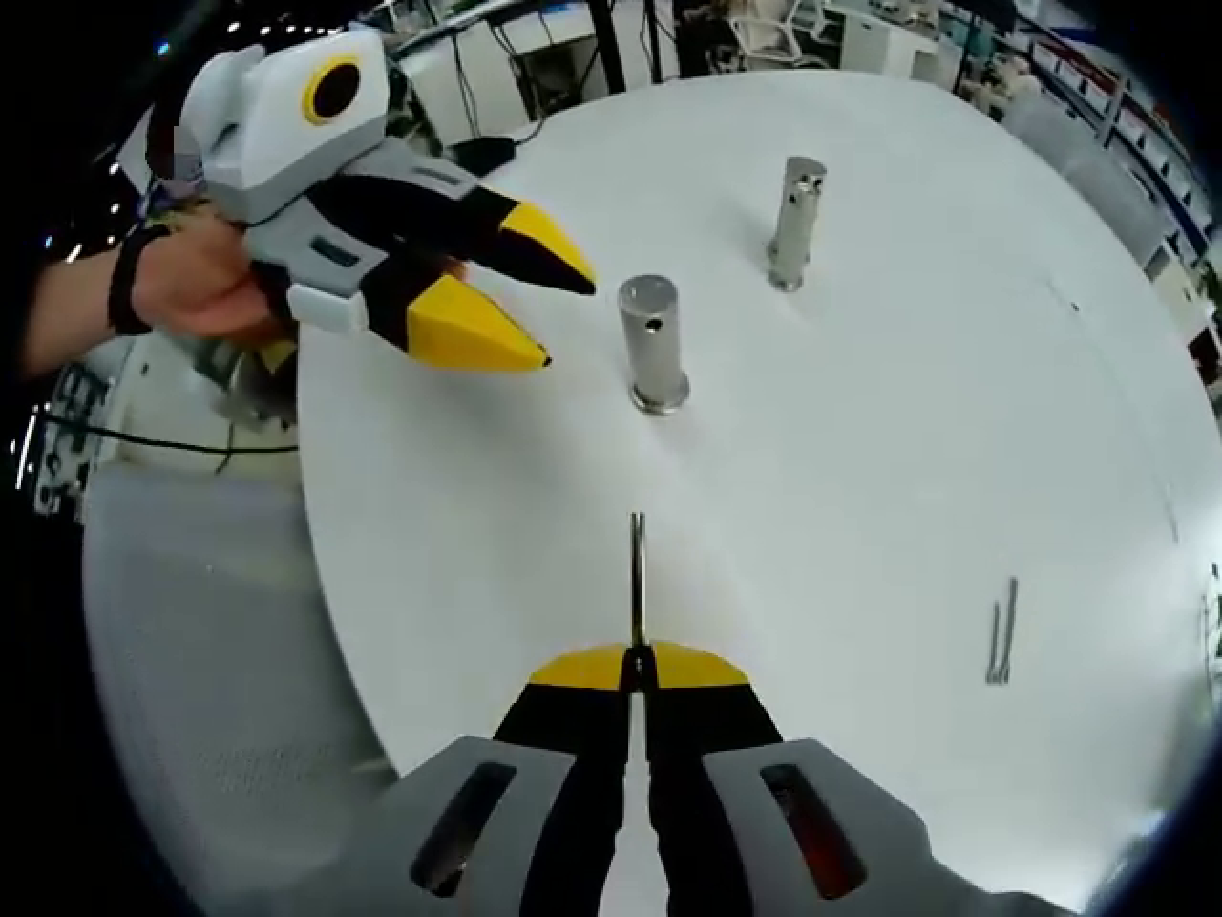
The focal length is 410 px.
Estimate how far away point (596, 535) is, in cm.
15.9
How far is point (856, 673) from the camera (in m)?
0.13
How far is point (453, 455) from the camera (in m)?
0.18
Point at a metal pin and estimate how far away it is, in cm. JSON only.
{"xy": [659, 390], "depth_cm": 15.6}
